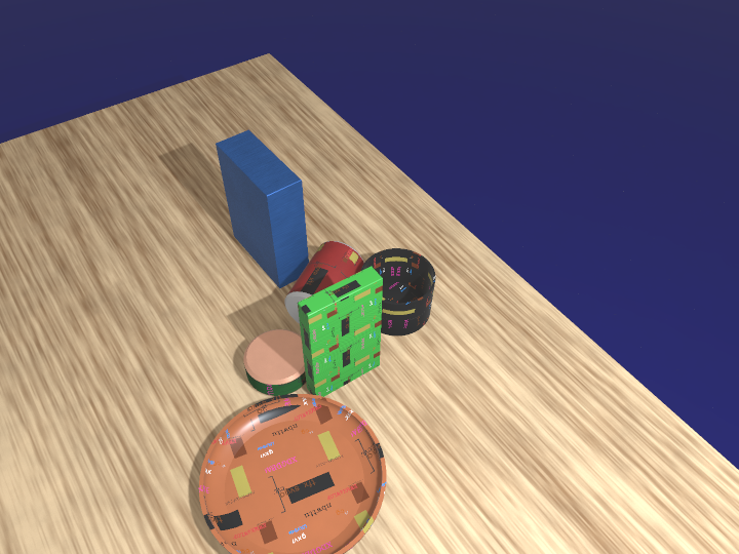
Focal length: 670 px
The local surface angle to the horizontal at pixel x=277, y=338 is 0 deg.
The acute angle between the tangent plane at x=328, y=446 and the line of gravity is 90 deg.
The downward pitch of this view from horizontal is 48 deg.
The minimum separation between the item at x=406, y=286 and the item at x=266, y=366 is 9 cm.
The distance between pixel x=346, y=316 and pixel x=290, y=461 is 18 cm.
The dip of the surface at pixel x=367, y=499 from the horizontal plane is 26 deg.
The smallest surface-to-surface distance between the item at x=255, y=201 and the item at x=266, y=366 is 10 cm.
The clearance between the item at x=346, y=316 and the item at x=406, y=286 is 4 cm.
